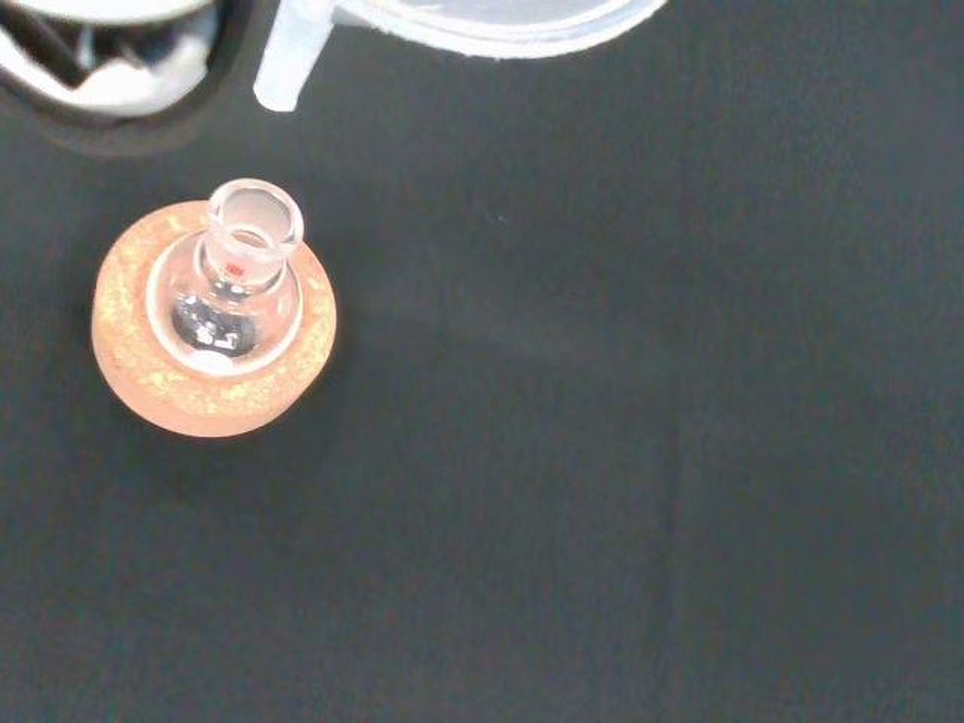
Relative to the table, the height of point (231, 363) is 3.3cm.
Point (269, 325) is 3.7cm above the table.
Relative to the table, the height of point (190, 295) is 3.9cm.
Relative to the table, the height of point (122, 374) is 2.6cm.
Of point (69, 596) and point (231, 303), point (69, 596) is lower.
